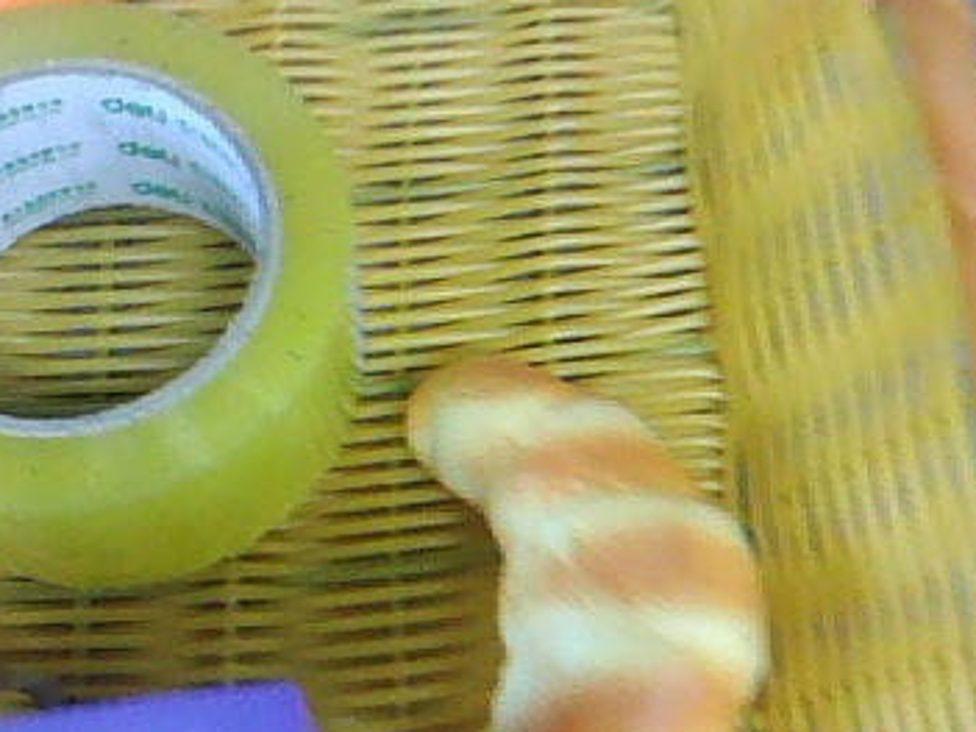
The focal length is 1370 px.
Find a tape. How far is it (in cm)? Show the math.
Position in the image: (31, 118)
Opposite edges: (61, 6), (61, 583)
Size in pixels = 583 - 6 = 577 px
Real size ≈ 11.8 cm
Distance from the camera = focal length · real size / size in pixels = 1370 · 11.8 / 577 = 28.0 cm
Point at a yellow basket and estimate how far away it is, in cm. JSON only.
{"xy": [685, 162], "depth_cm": 32.2}
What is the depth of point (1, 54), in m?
0.280
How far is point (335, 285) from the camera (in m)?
0.262
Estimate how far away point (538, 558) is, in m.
0.256
